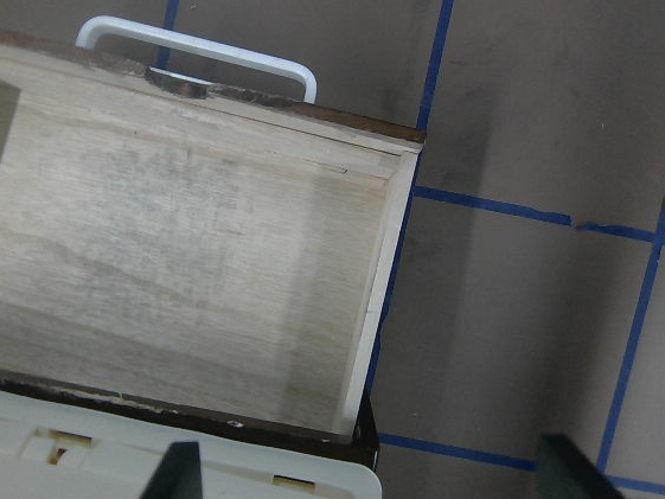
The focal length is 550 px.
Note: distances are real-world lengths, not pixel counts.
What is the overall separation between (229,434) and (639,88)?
45.4 cm

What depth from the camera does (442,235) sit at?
50.5cm

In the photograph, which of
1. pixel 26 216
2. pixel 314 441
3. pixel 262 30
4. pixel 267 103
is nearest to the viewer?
pixel 314 441

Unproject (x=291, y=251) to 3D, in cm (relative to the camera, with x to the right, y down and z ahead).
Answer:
(-3.0, 0.2, 39.4)

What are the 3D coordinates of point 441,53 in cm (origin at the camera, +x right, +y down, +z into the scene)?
(9.7, -17.4, 49.0)

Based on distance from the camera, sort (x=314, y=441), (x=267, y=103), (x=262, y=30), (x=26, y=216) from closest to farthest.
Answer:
(x=314, y=441)
(x=267, y=103)
(x=26, y=216)
(x=262, y=30)

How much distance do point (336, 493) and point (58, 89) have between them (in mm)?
315

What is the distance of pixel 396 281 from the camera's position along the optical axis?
1.671 ft

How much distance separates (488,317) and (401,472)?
0.558 ft

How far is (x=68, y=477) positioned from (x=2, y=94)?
28.6cm

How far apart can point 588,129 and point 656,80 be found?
0.240 ft

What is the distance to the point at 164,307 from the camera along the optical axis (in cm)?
38.6

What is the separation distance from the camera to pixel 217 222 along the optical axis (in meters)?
0.39

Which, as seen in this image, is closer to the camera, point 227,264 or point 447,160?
point 227,264

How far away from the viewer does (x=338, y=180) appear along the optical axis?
1.308 ft

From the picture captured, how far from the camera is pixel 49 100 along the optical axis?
392mm

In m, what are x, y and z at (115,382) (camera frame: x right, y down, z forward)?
(-0.152, 0.093, 0.383)

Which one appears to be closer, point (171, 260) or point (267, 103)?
point (267, 103)

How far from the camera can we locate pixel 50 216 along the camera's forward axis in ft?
1.27

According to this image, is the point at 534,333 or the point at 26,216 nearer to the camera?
the point at 26,216

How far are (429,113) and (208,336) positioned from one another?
0.28 metres

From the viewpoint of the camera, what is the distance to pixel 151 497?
0.381 feet

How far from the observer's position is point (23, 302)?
1.258ft
